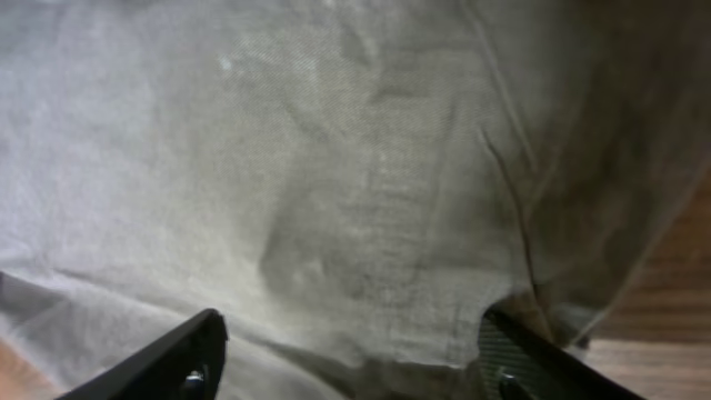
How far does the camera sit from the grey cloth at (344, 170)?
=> 0.098 metres
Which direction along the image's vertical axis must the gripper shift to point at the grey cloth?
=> Up
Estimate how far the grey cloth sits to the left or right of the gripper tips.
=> Left by 0.002 metres
